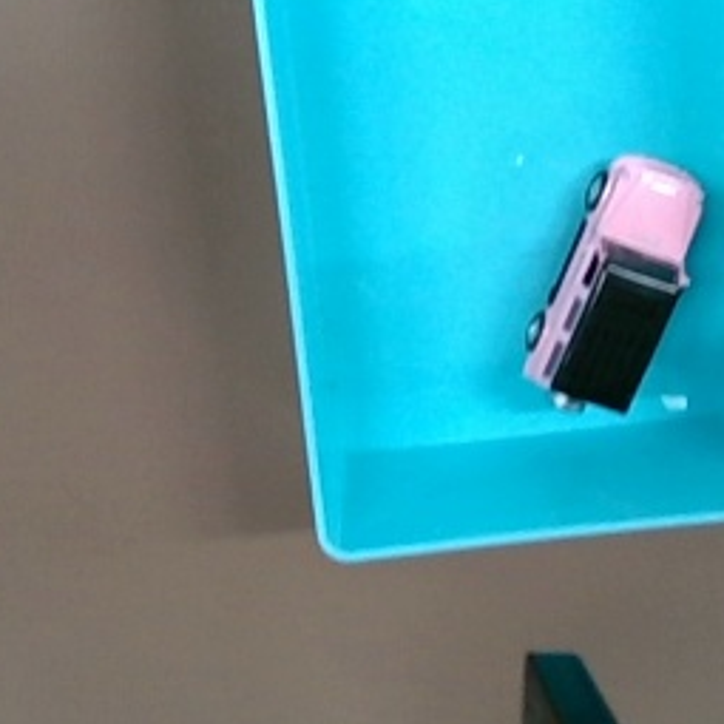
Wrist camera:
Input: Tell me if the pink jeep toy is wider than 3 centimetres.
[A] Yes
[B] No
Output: [A]
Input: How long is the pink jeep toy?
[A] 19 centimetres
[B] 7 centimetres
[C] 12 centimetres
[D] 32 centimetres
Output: [C]
